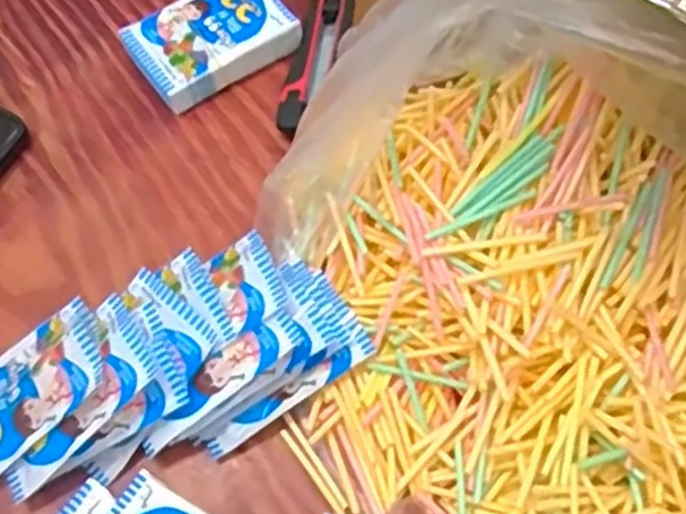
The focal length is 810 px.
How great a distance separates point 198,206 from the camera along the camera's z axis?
0.509 metres

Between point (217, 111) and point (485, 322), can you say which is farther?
point (217, 111)

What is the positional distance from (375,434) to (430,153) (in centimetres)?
16.2

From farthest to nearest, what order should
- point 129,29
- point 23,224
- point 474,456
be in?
1. point 129,29
2. point 23,224
3. point 474,456

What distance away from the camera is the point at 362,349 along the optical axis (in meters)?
0.434

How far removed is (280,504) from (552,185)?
0.711 feet

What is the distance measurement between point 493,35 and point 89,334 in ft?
0.870

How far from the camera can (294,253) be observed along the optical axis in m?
0.473

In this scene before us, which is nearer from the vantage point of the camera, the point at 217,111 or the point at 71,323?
the point at 71,323

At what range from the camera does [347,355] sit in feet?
1.418

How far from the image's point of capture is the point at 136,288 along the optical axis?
0.441 m

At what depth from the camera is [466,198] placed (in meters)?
0.442

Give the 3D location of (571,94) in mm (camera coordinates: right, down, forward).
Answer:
(121, -86, 448)

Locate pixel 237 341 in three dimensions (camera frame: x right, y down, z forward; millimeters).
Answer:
(-56, 45, 425)

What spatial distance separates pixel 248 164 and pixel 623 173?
0.230 m

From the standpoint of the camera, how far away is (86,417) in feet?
1.335

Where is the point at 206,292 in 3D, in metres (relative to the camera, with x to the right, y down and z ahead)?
(-0.075, 0.019, 0.441)

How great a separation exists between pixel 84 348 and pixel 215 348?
6.9 centimetres

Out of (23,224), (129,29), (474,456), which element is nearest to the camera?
(474,456)

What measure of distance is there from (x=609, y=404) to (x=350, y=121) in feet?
0.643

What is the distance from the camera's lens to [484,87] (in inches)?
18.55

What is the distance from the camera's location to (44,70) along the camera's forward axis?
0.566 m
